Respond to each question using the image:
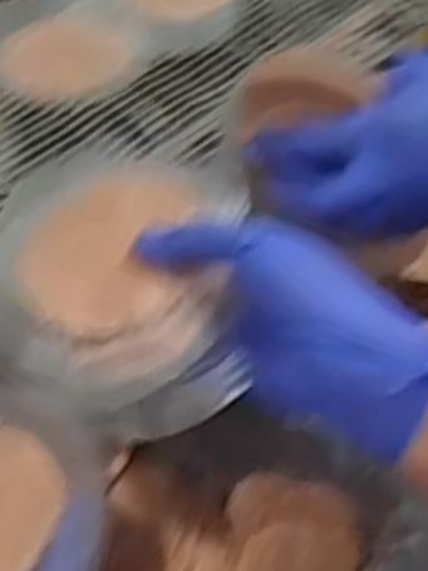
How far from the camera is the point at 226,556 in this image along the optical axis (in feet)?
1.901

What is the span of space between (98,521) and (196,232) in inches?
4.96

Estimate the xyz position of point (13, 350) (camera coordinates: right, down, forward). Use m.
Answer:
(-0.089, 0.029, 0.431)

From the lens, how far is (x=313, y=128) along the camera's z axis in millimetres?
460

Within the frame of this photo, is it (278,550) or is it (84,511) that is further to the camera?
(278,550)

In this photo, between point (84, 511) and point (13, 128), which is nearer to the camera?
point (84, 511)

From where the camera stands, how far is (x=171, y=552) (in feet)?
1.905

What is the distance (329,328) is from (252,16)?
1.009ft

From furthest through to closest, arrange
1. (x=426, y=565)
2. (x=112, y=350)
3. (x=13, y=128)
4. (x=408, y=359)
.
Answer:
(x=13, y=128) > (x=426, y=565) > (x=112, y=350) > (x=408, y=359)

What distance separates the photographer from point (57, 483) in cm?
40.3

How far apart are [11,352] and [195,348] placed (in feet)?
0.275

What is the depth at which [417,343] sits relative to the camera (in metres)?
0.381

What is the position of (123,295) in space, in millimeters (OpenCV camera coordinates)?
(-40, 4, 426)

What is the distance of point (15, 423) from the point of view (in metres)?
0.418

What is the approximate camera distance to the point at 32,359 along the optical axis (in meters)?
0.427

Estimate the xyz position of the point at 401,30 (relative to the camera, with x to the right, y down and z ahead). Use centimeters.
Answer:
(12.9, -17.6, 66.6)

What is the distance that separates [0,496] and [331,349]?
0.149m

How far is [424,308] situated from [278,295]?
428mm

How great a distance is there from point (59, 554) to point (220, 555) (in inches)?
8.14

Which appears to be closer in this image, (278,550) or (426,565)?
(426,565)

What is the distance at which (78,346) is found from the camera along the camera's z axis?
0.424 metres

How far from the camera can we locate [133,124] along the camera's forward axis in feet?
1.818

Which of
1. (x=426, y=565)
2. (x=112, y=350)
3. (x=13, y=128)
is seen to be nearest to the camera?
(x=112, y=350)
